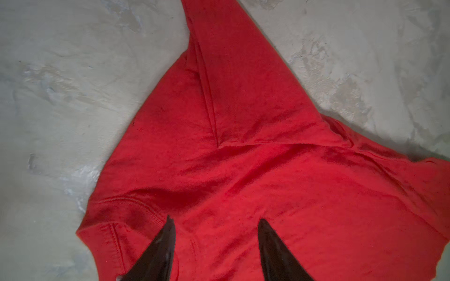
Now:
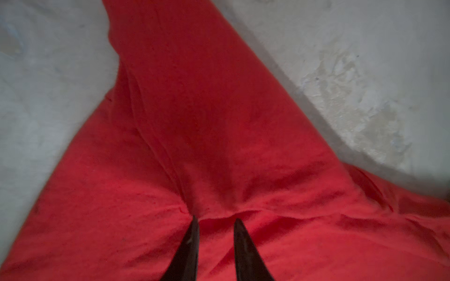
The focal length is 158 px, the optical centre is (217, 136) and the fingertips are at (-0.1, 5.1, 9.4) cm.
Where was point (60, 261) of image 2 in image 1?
[140, 163]
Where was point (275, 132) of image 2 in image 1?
[273, 83]
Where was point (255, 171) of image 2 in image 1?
[261, 110]
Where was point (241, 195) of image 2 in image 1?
[252, 128]
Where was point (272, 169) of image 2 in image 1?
[271, 109]
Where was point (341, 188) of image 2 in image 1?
[313, 121]
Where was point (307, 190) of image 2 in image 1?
[293, 122]
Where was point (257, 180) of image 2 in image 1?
[262, 117]
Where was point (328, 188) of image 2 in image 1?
[305, 120]
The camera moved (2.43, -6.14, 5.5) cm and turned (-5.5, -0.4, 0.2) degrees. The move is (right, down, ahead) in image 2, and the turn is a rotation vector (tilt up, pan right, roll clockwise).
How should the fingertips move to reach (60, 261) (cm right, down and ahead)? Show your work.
In image 1: (140, 163)
Lens distortion: small
Without the rotation = (140, 163) rotated by (5.5, 0.4, -0.2) degrees = (142, 148)
Shift in y = 148 − 261 = -113 px
Pixels from centre = 148 − 136 = 12 px
Depth = (focal length × move down − pixels from centre × move ahead) ÷ shift = (158 × (-6.14) − 12 × 5.5) ÷ (-113) = (-970.12 − 66) ÷ (-113) = -1036.12 ÷ (-113) = 9.2 cm
Right of the camera ≈ -9.2 cm
Down from the camera ≈ 6.9 cm
From the fingertips = (right, down, depth) − fingertips = (-9.2, 6.9, 9.2) − (-0.1, 5.1, 9.4) = (-9.1, 1.8, -0.2) cm
Would closing now pinch that exact spot? no
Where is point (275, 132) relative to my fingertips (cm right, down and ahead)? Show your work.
In image 1: (273, 83)
Lens distortion: small, but non-square pixels can throw off triangulation
Estimated depth ≈ 9.7 cm
Right of the camera = (x − centre x) × depth ÷ focal length = (275 − 217) × 9.7 ÷ 158 = 3.6 cm
Down from the camera = (y − centre y) × depth ÷ focal length = (132 − 136) × 9.7 ÷ 158 = -0.2 cm
From the fingertips = (right, down, depth) − fingertips = (3.6, -0.2, 9.7) − (-0.1, 5.1, 9.4) = (3.7, -5.3, 0.3) cm
Would closing now pinch that exact spot? no
